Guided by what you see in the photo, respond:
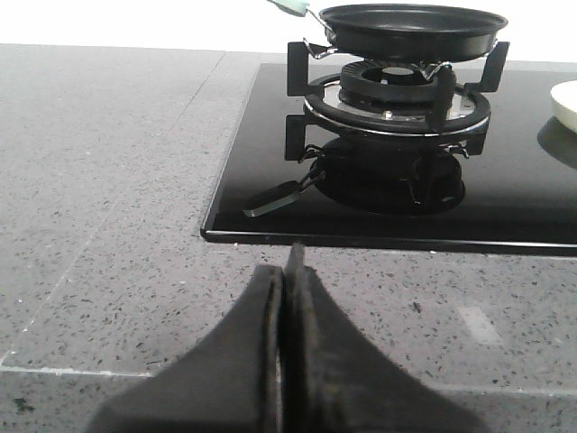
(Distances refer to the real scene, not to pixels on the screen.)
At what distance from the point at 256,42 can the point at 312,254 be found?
0.533 m

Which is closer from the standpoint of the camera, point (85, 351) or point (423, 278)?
point (85, 351)

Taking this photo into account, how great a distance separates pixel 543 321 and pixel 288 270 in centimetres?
13.7

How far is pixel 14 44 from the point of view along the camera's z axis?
0.685 metres

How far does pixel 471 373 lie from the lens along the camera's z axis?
0.567ft

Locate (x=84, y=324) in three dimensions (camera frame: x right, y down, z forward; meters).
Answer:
(-0.087, 0.054, 0.190)

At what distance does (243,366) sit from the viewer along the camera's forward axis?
0.069 metres

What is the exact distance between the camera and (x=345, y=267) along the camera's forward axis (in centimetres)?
22.8

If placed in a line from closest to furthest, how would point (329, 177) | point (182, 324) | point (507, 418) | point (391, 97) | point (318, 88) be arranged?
point (507, 418) < point (182, 324) < point (329, 177) < point (391, 97) < point (318, 88)

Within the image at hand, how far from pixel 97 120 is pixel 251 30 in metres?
0.351

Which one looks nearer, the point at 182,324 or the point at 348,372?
the point at 348,372

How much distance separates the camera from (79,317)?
19.3 centimetres

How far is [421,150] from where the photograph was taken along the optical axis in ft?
1.167

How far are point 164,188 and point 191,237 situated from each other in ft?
0.215

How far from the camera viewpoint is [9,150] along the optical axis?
345 millimetres

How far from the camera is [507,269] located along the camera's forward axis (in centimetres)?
23.0

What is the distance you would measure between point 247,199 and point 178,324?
10.7 cm

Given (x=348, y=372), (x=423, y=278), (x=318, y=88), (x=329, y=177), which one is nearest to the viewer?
(x=348, y=372)

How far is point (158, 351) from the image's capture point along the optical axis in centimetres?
17.8

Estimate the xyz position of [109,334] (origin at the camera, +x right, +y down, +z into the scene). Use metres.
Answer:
(-0.075, 0.057, 0.185)

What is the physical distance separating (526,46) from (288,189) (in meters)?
0.580

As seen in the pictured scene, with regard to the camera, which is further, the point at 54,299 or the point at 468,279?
the point at 468,279

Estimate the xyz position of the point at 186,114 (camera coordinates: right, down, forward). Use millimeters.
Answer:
(-100, -80, 432)
